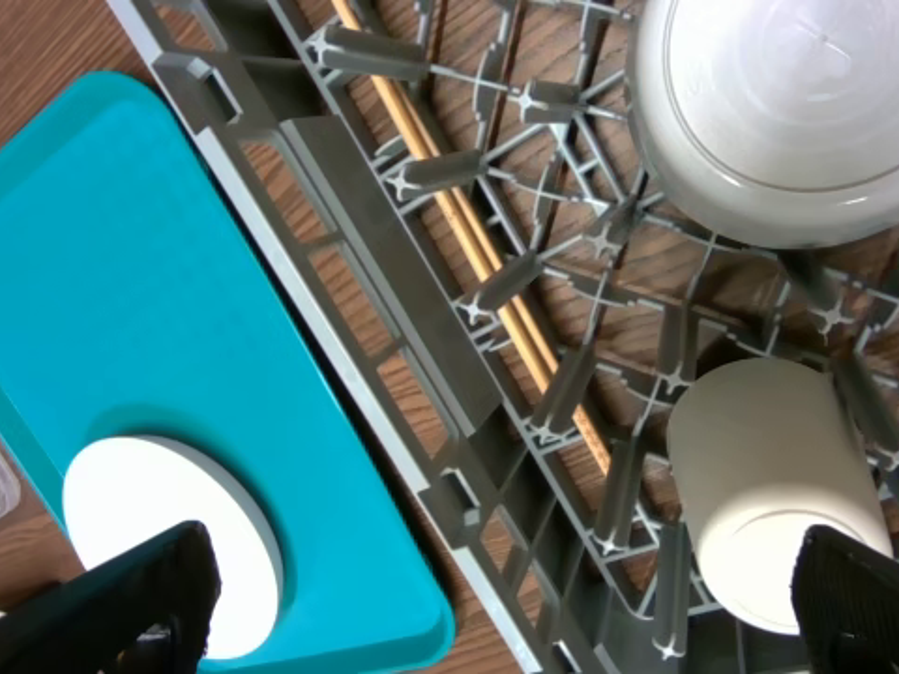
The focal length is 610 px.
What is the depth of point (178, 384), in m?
0.404
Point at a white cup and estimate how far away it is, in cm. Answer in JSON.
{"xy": [772, 470], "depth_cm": 18.7}
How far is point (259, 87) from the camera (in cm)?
25.4
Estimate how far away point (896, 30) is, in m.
0.149
